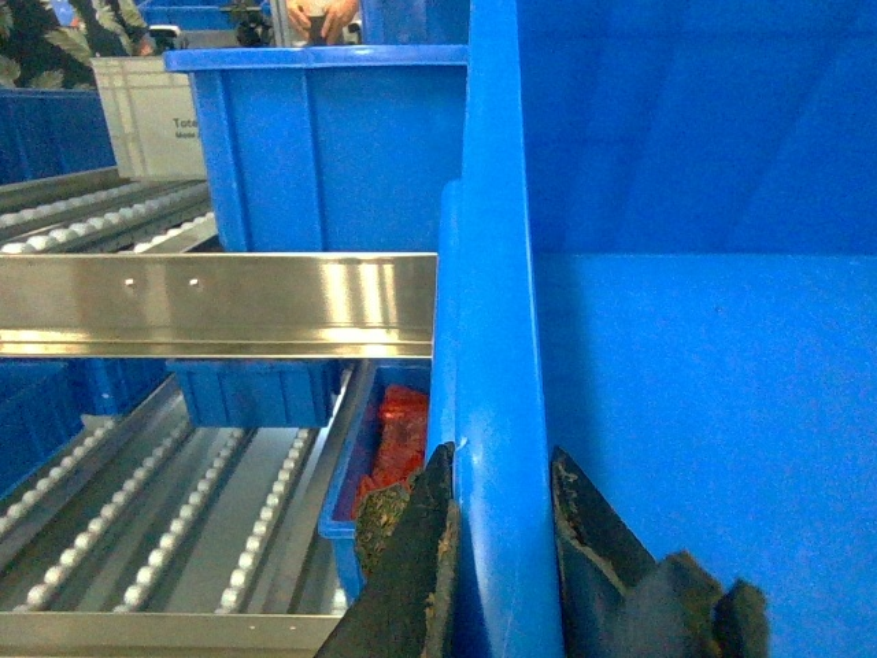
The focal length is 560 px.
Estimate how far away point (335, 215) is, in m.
0.474
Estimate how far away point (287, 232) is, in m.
0.486
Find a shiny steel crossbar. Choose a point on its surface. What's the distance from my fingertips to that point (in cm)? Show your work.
Where the fingertips would meet: at (500, 467), depth ≈ 10.0 cm
Shiny steel crossbar: at (218, 300), depth ≈ 46.9 cm
Forward = object depth - fingertip depth = 46.9 - 10.0 = 36.9 cm
Right of the fingertips ≈ -20.7 cm
Down from the fingertips ≈ -5.8 cm
Distance = √(forward² + right² + down²) = √(36.9² + (-20.7)² + (-5.8)²) = 42.7 cm
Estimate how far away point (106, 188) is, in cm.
102.4
